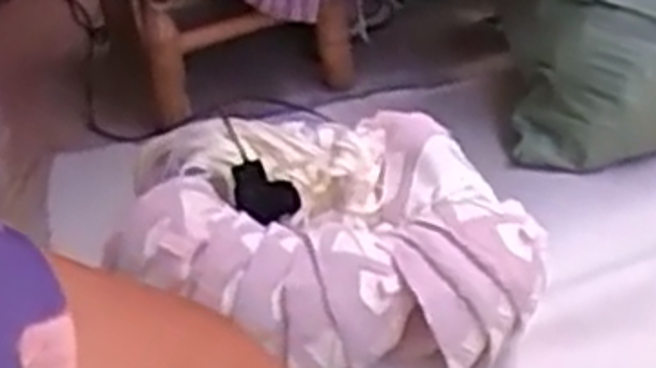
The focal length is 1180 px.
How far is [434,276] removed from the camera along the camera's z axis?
42.93 inches

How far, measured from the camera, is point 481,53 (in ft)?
5.823

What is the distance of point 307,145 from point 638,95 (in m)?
0.409

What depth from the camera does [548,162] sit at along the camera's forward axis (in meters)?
1.454

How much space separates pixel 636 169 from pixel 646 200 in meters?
0.061

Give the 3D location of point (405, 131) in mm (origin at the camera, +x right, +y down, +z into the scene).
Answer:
(82, -56, 1251)

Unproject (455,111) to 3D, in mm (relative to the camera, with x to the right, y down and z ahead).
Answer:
(171, -97, 1570)

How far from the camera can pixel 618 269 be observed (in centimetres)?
126.7

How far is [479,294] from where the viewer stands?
1.080m

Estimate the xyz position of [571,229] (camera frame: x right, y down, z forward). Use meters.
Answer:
(0.291, 0.055, 1.389)

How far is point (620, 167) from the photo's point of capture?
1463 millimetres

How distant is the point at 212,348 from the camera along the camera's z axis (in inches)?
12.14

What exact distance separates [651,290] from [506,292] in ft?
0.745

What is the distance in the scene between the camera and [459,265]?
1088 mm

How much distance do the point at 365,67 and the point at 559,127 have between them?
0.486m

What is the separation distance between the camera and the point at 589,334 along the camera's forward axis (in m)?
1.203
